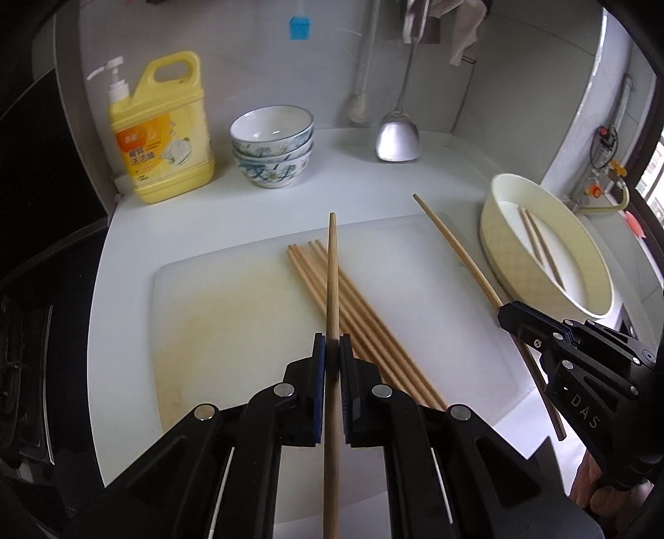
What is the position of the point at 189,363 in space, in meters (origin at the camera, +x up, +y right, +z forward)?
(-0.077, -0.126, 0.191)

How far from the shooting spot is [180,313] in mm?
217

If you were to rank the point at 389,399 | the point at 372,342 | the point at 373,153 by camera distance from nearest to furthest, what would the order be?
the point at 389,399
the point at 372,342
the point at 373,153

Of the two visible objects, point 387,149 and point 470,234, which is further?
point 387,149

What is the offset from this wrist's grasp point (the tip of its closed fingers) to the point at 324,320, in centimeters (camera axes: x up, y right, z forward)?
(-0.5, -0.7, 9.9)

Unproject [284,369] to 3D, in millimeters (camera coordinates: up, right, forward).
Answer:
(-77, -40, 200)

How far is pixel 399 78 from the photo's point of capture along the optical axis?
366 millimetres

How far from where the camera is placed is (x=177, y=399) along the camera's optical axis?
171mm

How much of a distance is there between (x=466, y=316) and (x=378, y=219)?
161 mm

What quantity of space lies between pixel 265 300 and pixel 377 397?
7.03 inches

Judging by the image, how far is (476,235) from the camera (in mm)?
343

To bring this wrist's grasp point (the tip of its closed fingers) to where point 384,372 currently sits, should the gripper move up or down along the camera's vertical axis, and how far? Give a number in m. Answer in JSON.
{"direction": "down", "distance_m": 0.045}

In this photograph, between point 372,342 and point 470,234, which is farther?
point 470,234

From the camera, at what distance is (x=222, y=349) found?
203mm

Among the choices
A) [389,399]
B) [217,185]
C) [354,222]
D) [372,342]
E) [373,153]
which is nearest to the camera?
[389,399]

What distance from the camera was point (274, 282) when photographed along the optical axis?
0.810 ft

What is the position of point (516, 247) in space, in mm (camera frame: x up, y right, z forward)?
(35, 214, 237)

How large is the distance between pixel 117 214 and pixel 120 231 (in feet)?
0.186

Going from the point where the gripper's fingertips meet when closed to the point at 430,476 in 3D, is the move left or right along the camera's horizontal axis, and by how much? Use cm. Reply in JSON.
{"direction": "right", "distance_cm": 2.3}

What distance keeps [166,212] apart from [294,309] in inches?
10.18

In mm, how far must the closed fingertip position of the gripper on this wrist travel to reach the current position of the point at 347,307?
104

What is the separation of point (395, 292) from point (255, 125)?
30.3 cm

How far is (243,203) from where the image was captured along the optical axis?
331mm

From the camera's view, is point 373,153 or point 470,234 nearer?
point 470,234

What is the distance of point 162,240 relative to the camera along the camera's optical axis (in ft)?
0.923

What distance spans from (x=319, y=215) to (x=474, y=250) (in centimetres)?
22.4

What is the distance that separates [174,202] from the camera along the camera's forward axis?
32.5 cm
